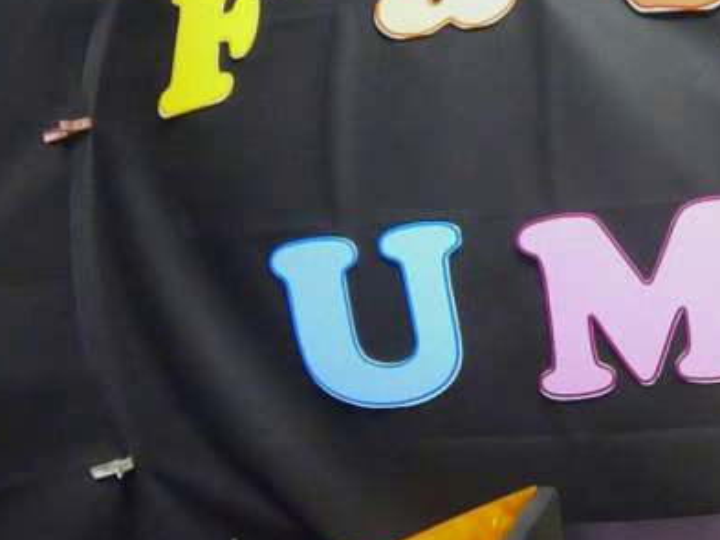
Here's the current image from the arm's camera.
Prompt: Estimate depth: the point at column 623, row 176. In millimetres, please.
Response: about 666 millimetres

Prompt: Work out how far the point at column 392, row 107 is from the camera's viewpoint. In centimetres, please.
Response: about 80.3 centimetres

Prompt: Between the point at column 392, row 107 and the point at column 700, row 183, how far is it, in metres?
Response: about 0.437 metres

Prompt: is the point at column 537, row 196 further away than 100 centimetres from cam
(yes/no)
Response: no

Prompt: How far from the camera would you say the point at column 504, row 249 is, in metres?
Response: about 0.747 metres

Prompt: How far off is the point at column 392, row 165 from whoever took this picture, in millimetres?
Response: about 807 millimetres

